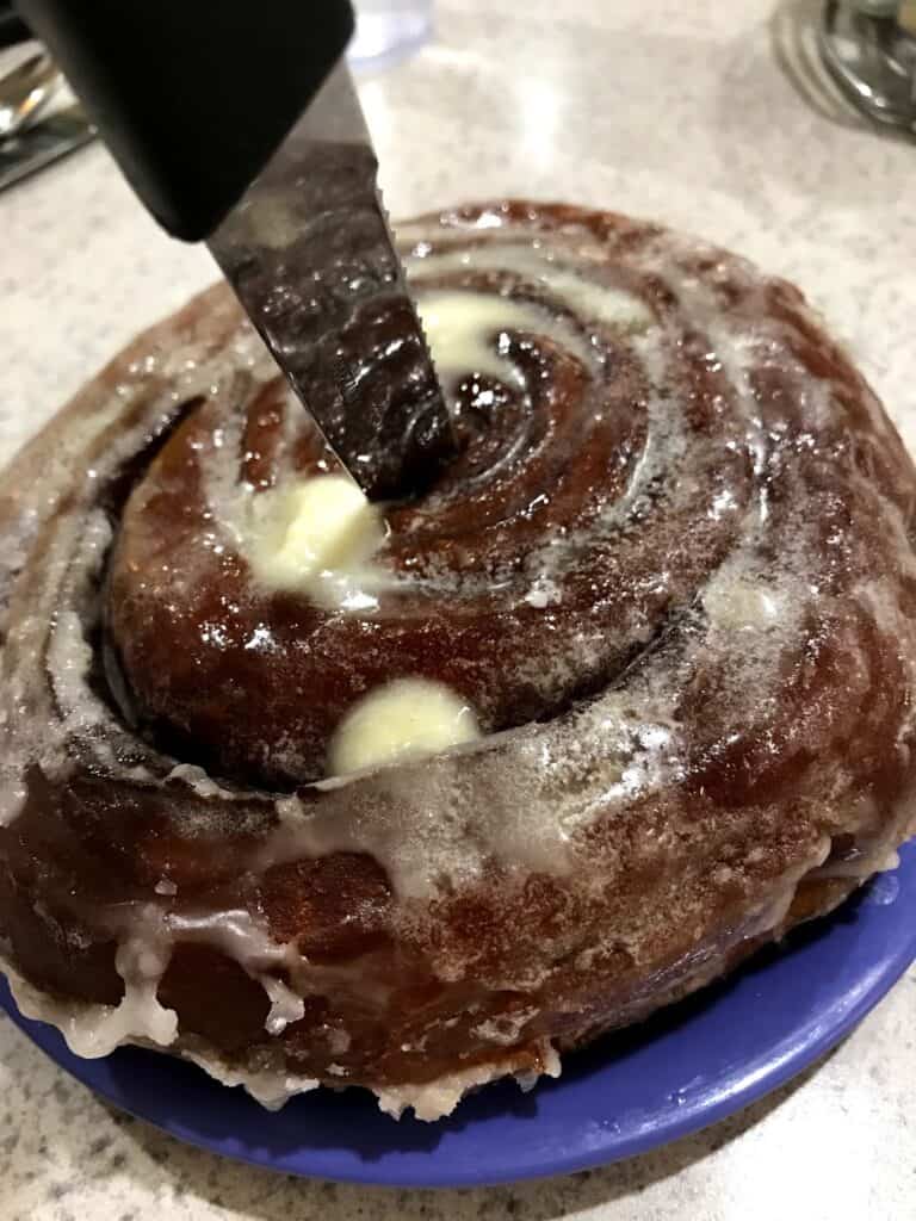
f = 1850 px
Euclidean distance the surface at (x=429, y=568) to the pooled butter on pastry at (x=401, y=725): 37 millimeters
camera-to-pooled butter on pastry at (x=401, y=725) distance: 364 millimeters
camera-to-knife blade at (x=340, y=298) distance: 351 millimeters
camera distance difference the surface at (x=87, y=619) vs the surface at (x=567, y=893): 64 millimeters
the surface at (x=567, y=893) / the knife blade at (x=340, y=298) distance: 119 millimeters
depth margin the surface at (x=429, y=568) over the surface at (x=94, y=57): 111 millimeters
